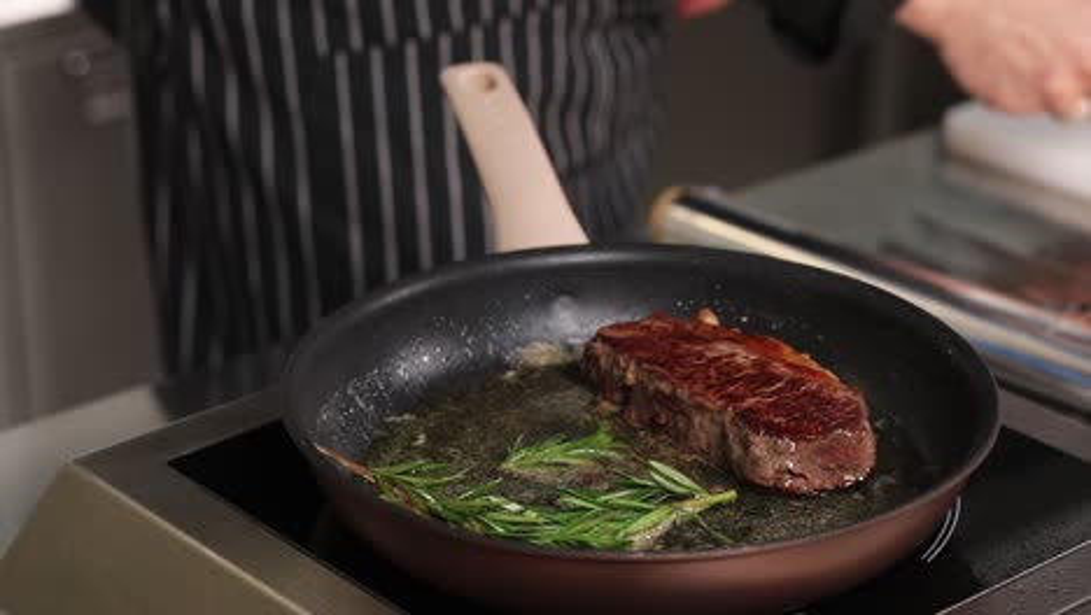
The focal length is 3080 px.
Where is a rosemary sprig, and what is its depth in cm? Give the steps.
Location: (567, 509)
Edges: (320, 448), (730, 499)
Span in pixels = sqrt((730 - 320)^2 + (499 - 448)^2) = 413 px
Actual span ≈ 15.3 cm
Distance from the camera = focal length * actual span / span in pixels = 3080 * 15.3 / 413 = 114.1 cm
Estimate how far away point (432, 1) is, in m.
1.679
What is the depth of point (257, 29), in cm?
168.5
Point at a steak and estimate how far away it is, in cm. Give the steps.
Location: (735, 401)
Edges: (588, 343), (873, 457)
Span in pixels = sqrt((873 - 588)^2 + (457 - 343)^2) = 307 px
Actual span ≈ 12.0 cm
Distance from the camera = focal length * actual span / span in pixels = 3080 * 12.0 / 307 = 120.4 cm
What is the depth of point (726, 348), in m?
1.241
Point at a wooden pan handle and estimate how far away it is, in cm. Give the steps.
Location: (509, 159)
Edges: (465, 64), (548, 245)
Span in pixels = sqrt((548 - 465)^2 + (245 - 64)^2) = 199 px
Actual span ≈ 8.8 cm
Distance from the camera = focal length * actual span / span in pixels = 3080 * 8.8 / 199 = 136.2 cm
